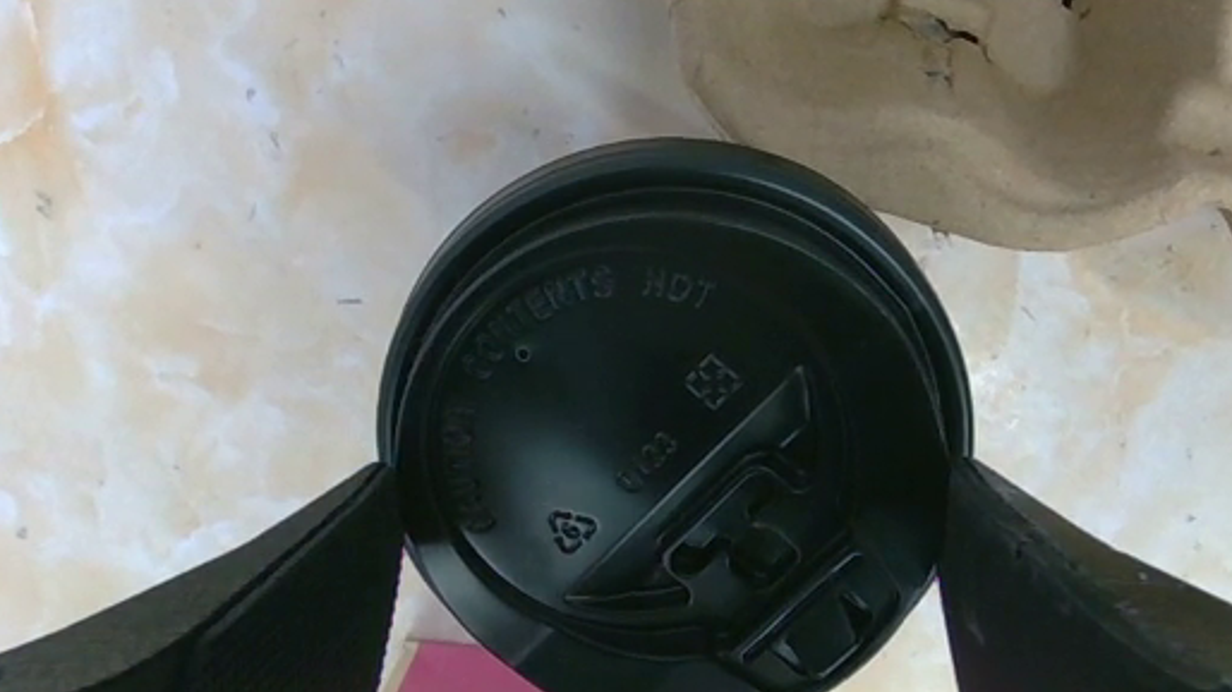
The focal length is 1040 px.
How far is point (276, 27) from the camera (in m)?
0.248
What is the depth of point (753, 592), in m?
0.150
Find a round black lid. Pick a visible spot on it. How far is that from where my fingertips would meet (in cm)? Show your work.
Where the fingertips would meet: at (671, 487), depth ≈ 14.9 cm
Round black lid: at (679, 405), depth ≈ 14.5 cm
Ahead = object depth - fingertip depth = 14.5 - 14.9 = -0.4 cm
Right of the fingertips ≈ 0.1 cm
Down from the fingertips ≈ -1.2 cm
Total distance = √(ahead² + right² + down²) = √((-0.4)² + 0.1² + (-1.2)²) = 1.3 cm
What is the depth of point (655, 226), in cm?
14.0
